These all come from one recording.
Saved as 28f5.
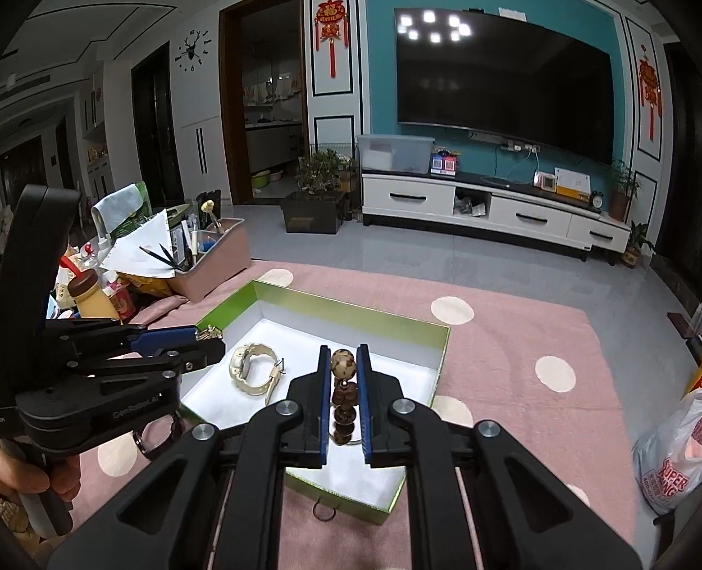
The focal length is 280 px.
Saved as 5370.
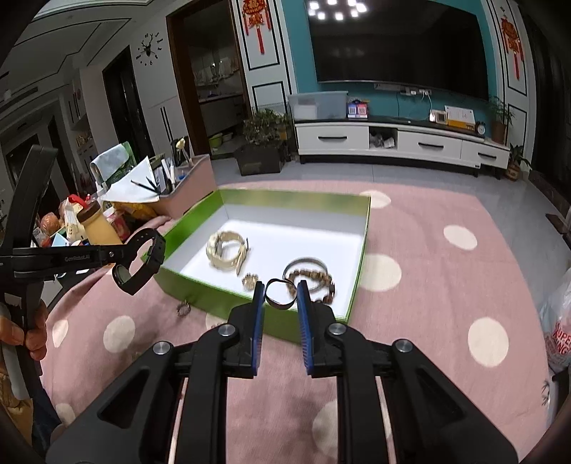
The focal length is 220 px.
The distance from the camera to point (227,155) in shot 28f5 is 228.3 centimeters.
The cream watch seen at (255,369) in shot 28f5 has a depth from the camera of 33.3 centimeters.
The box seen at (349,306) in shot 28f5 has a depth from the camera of 33.0 centimeters.
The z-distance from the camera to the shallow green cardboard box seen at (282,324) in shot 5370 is 19.4 centimeters.
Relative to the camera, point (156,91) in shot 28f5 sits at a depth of 231.4 centimeters.
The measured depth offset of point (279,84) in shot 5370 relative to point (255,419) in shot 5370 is 158.4 centimeters.
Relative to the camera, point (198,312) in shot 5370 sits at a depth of 26.5 centimeters.
